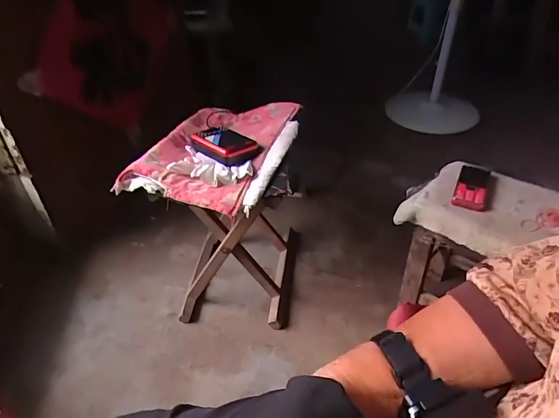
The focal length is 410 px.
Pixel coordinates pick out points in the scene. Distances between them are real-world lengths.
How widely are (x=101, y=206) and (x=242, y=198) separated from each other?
0.545 m

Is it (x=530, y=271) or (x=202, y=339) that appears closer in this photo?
(x=530, y=271)

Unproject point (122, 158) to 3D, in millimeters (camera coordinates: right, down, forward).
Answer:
(-447, -144, 1163)

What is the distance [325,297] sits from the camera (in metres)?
0.967

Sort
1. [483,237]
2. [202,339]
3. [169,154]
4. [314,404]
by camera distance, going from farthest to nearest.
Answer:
[202,339] > [169,154] > [483,237] > [314,404]

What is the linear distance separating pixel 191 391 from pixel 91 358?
23.0 centimetres

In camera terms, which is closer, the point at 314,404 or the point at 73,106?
the point at 314,404

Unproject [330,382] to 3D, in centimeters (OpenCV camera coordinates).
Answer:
(3.8, 13.0, 30.7)

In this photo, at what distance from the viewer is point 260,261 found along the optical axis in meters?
1.041

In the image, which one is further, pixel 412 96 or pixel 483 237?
pixel 412 96

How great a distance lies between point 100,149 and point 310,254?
63.6cm

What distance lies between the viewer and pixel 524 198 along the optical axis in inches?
28.31

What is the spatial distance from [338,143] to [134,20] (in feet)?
2.237

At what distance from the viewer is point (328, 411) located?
0.961 feet

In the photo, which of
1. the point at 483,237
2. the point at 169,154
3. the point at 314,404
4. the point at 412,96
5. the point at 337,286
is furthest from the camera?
the point at 412,96

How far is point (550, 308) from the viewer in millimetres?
301

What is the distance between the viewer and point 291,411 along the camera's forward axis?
0.944 feet

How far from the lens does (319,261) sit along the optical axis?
104.2cm

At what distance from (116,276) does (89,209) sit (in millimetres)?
183

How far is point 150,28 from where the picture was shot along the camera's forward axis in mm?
1129

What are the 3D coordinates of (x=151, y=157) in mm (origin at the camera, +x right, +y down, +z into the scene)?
(-230, -92, 735)

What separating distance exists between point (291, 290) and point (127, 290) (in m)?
0.401

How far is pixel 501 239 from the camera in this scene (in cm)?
65.8
